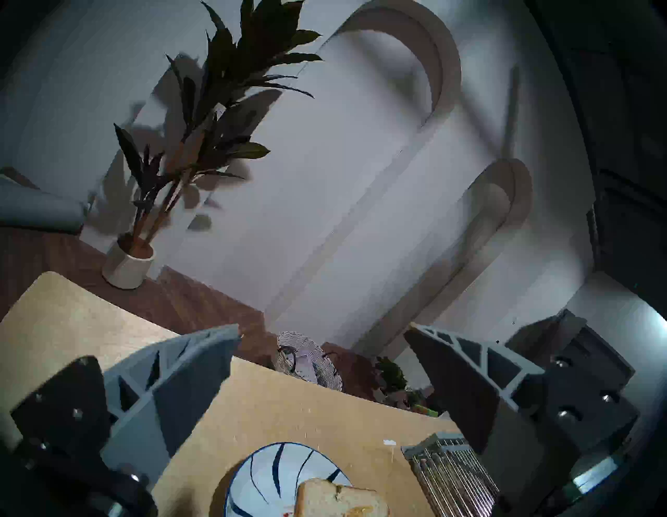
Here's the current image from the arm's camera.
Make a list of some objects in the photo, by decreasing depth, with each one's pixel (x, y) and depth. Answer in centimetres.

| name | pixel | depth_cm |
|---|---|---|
| small green plant | [413, 399] | 215.3 |
| small green plant | [392, 374] | 210.4 |
| potted plant | [391, 380] | 208.1 |
| woven basket | [289, 344] | 138.6 |
| white plant pot | [122, 270] | 111.6 |
| potted plant | [270, 31] | 78.7 |
| bread slice | [316, 497] | 26.6 |
| blue striped white plate | [266, 484] | 25.1 |

